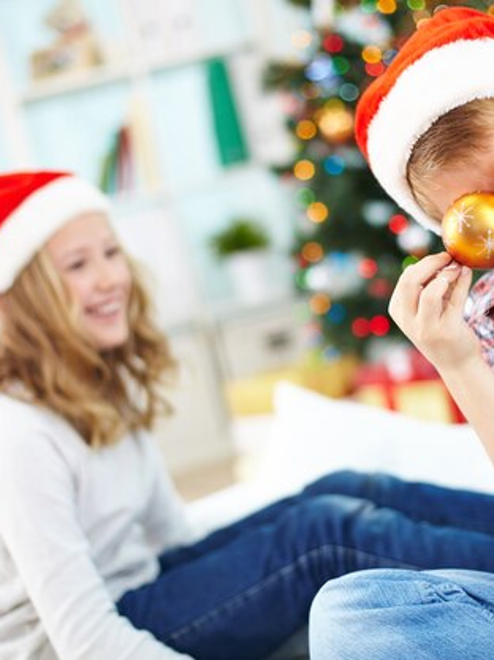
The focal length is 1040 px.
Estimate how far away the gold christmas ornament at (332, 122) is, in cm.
328.1
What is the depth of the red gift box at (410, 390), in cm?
327.5
